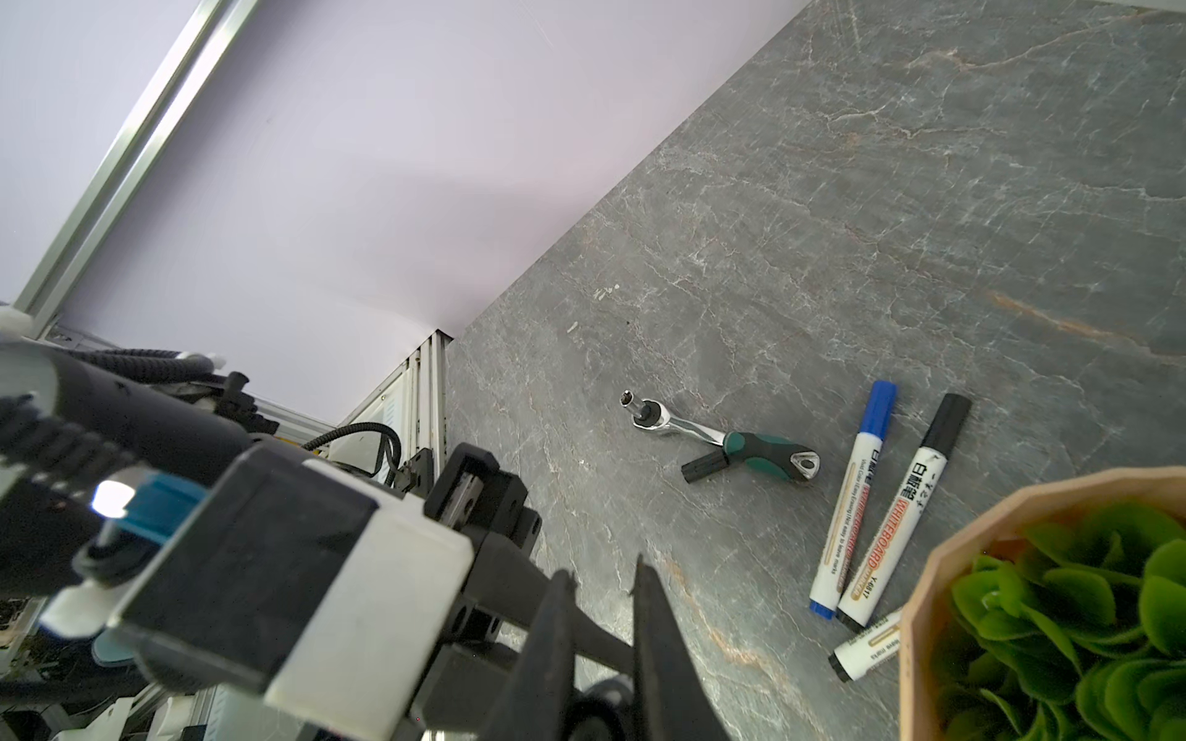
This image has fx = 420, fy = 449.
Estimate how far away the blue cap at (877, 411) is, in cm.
25.2
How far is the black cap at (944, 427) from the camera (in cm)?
23.1
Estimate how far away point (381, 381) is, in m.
0.73
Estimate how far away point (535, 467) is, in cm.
43.3
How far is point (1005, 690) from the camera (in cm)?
13.2
